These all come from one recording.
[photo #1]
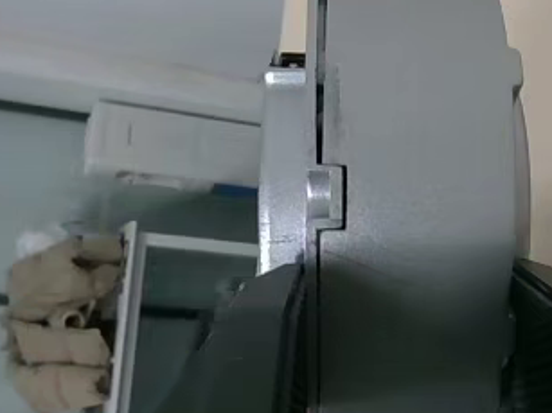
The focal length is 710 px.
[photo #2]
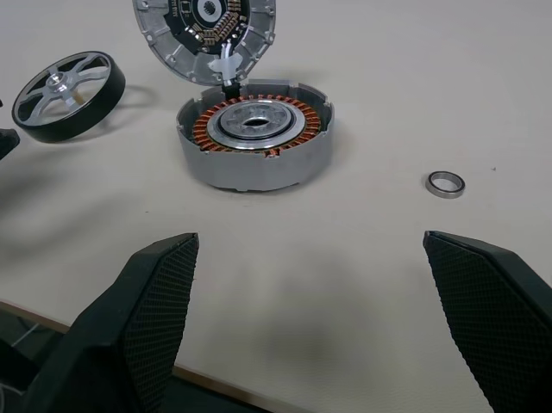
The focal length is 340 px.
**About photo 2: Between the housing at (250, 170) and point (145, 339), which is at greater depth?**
the housing at (250, 170)

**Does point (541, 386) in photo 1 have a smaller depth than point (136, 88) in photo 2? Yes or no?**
yes

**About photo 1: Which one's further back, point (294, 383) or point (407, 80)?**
point (407, 80)

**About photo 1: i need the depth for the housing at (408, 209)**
3.6 in

